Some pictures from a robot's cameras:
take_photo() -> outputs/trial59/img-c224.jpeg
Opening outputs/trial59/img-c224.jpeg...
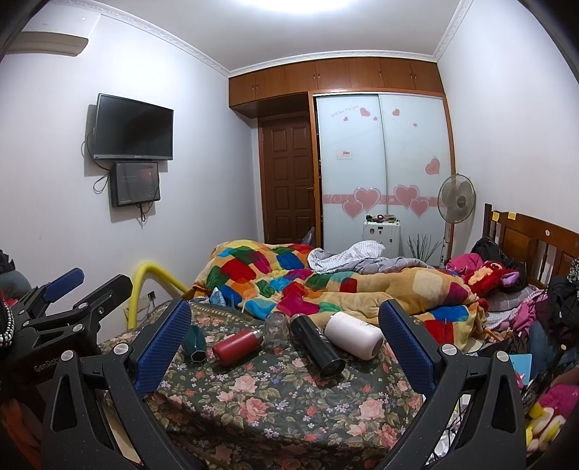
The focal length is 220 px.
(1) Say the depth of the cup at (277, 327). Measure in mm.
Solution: approximately 530 millimetres
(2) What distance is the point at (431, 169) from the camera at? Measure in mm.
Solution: approximately 1907 millimetres
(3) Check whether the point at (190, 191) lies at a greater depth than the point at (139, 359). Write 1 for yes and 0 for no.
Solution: 1
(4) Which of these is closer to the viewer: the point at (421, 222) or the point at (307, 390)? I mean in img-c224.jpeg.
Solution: the point at (307, 390)
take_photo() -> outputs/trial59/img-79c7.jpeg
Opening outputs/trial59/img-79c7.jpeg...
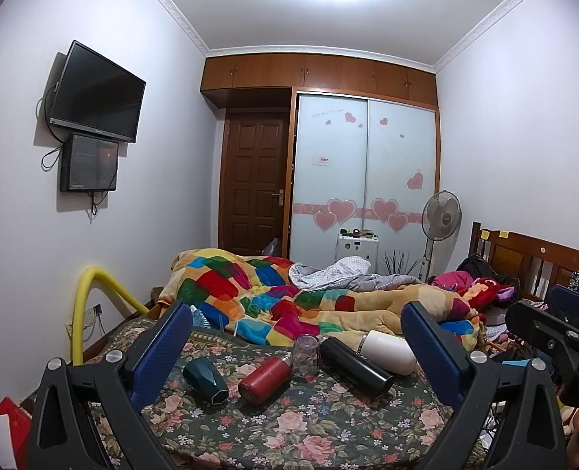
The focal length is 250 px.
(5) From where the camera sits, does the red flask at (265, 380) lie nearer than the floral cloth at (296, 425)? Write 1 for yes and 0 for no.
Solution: 0
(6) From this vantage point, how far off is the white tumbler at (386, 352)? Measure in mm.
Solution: approximately 488 millimetres
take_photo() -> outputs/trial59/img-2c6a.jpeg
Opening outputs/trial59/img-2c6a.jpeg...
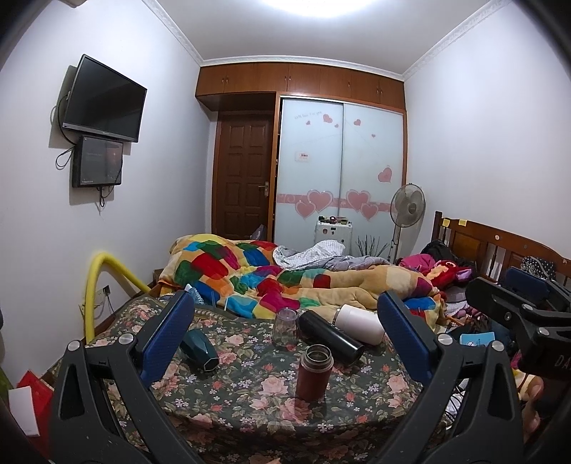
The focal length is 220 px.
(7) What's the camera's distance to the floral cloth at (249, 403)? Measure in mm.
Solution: approximately 328 millimetres
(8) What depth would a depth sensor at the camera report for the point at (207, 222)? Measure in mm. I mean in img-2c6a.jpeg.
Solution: approximately 3149 millimetres
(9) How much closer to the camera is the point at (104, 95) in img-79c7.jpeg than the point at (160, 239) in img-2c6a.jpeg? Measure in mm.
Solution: 944 millimetres
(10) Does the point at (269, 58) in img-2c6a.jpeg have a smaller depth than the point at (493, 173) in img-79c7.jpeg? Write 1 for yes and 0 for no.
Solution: 0
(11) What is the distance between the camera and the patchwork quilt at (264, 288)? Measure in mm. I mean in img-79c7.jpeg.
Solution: approximately 1199 millimetres
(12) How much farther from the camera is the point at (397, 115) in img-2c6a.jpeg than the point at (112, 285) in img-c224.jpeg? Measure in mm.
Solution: 2069 millimetres
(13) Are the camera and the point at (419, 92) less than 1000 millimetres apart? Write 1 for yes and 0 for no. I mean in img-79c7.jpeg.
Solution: 0
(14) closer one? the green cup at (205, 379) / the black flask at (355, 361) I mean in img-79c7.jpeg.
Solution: the green cup
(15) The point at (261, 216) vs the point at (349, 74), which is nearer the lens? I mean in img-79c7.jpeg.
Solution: the point at (349, 74)
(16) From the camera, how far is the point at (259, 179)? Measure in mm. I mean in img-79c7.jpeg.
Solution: approximately 3057 millimetres
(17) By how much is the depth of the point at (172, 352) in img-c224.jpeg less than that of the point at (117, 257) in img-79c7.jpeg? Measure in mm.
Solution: 1290 millimetres
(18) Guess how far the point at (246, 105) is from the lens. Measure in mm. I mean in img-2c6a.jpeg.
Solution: approximately 2623 millimetres
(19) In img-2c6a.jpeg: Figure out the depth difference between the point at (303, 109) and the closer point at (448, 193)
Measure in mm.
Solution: approximately 746 millimetres
